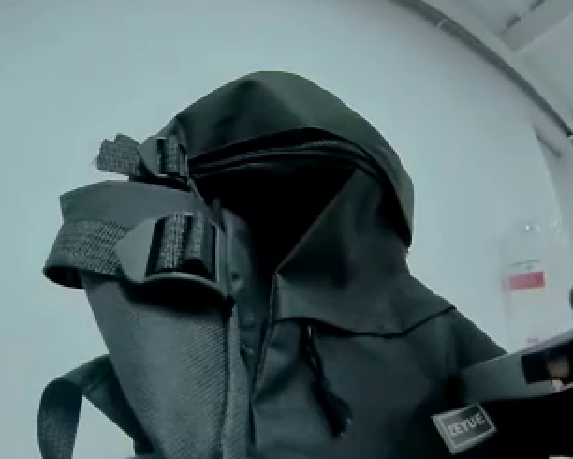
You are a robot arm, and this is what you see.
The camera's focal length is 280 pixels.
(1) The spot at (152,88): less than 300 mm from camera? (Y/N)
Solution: N.
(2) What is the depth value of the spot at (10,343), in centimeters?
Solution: 34.0 cm.
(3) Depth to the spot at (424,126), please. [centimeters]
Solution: 108.1 cm.
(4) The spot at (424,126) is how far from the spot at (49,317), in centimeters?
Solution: 129.7 cm.
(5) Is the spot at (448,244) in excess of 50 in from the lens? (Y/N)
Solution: N.
